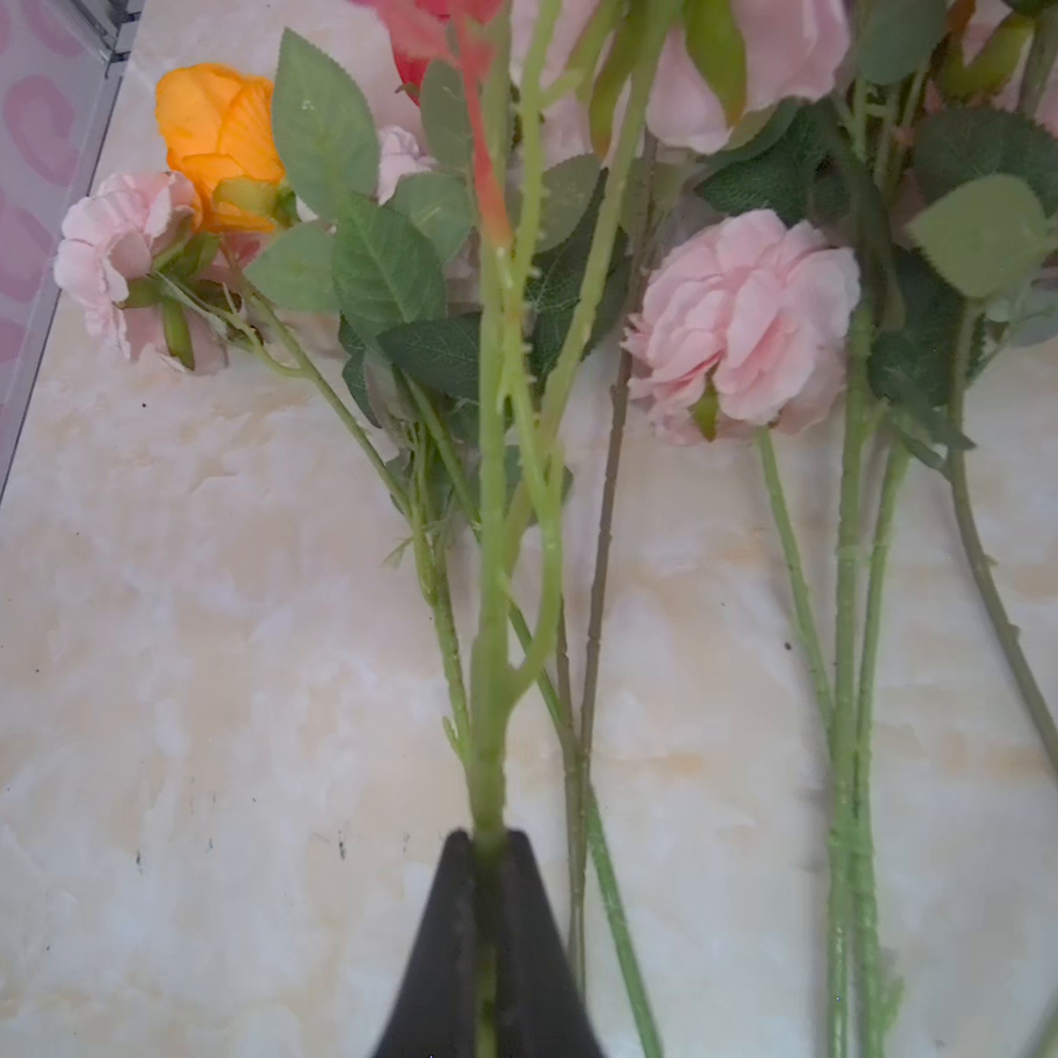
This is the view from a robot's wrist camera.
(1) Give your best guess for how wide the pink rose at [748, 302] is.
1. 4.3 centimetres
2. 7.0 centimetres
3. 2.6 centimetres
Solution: 2
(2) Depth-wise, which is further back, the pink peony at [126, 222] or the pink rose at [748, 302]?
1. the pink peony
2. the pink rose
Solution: 1
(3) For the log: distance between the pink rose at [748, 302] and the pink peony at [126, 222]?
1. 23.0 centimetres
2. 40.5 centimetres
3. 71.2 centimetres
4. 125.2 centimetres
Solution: 1
